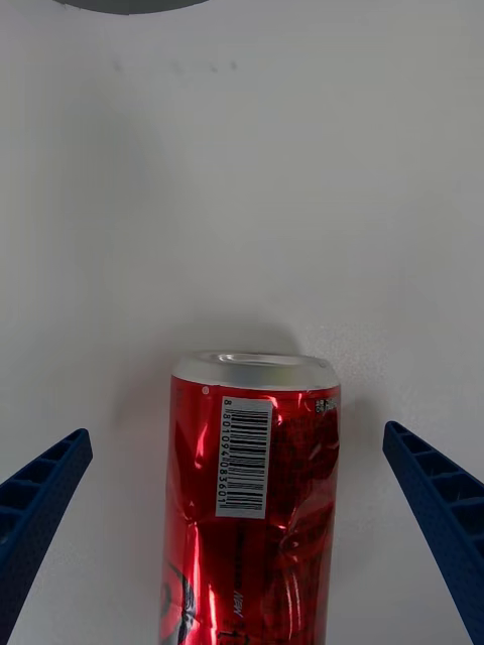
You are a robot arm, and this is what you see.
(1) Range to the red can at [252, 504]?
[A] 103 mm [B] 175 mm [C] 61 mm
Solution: [A]
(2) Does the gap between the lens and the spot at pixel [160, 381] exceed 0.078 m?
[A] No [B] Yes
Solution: [B]
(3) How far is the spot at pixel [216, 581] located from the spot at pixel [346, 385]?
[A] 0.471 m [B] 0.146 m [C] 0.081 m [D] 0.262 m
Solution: [C]
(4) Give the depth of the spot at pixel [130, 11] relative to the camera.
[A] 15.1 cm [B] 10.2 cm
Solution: [A]
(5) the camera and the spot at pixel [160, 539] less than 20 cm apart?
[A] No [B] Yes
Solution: [B]
